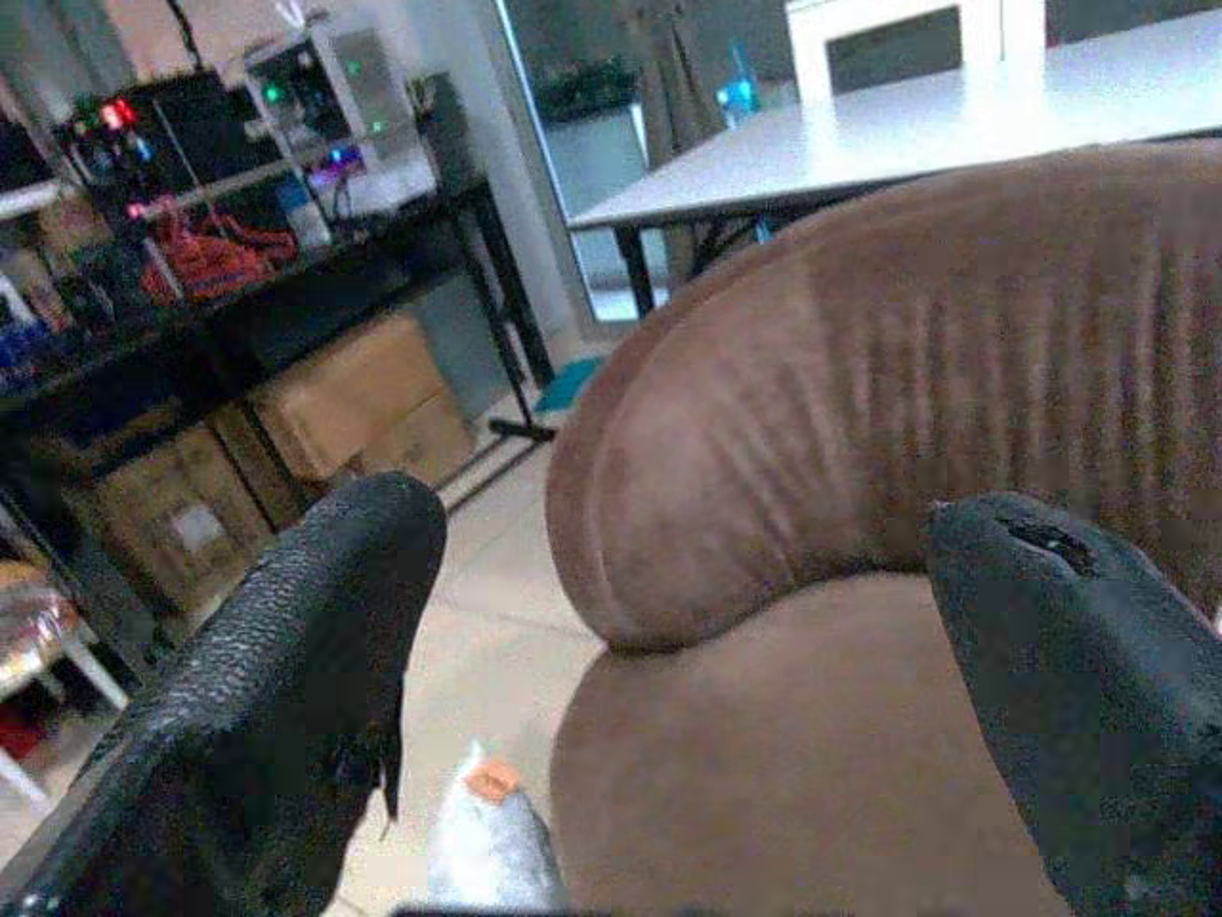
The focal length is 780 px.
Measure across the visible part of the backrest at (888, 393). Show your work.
True size ≈ 38.0 cm
Edge pixels: (875, 196), (901, 569)
Size in the image = √((901 - 875)² + (569 - 196)²) = 374 px
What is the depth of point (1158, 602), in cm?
6.9
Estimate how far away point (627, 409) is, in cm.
76.3
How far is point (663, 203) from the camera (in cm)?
105.0
